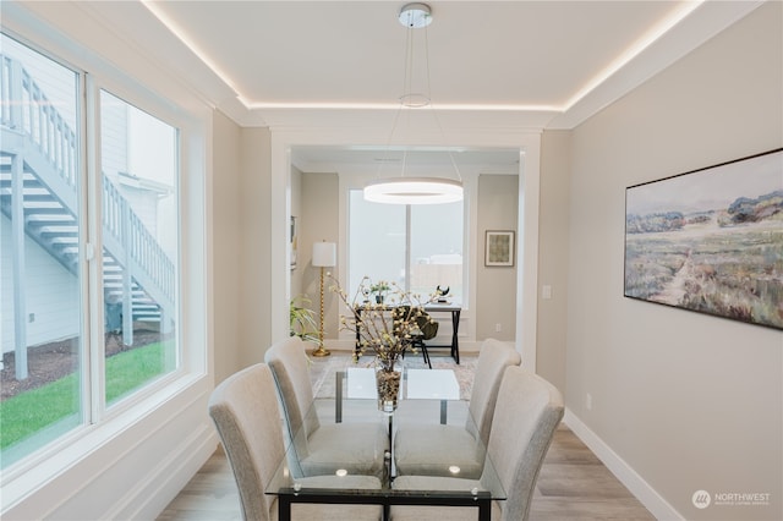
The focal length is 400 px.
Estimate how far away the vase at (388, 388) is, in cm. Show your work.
Edge pixels: (387, 369), (387, 413)
Actual size ≈ 23.3 cm
Size in pixels = 413 − 369 = 44 px
Distance from the camera = focal length × actual size ÷ size in pixels = 400 × 23.3 ÷ 44 = 211.8 cm
